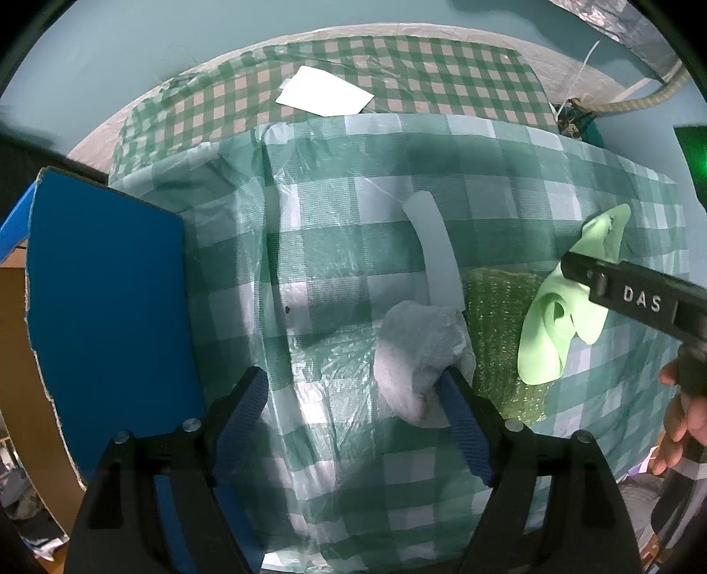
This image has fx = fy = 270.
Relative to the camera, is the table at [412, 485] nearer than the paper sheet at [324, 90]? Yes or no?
Yes.

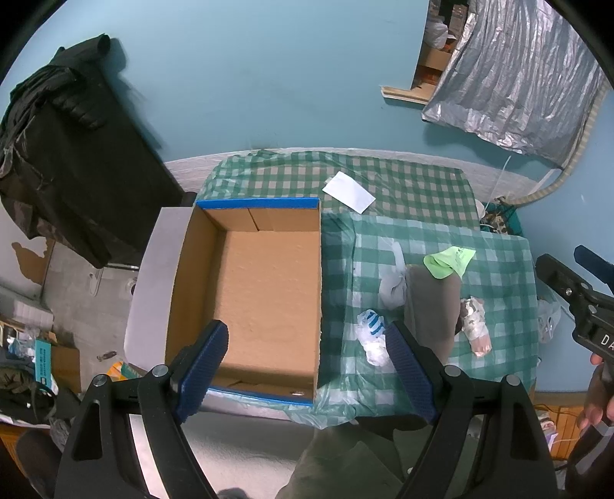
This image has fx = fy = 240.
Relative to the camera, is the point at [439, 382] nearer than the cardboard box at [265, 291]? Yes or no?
Yes.

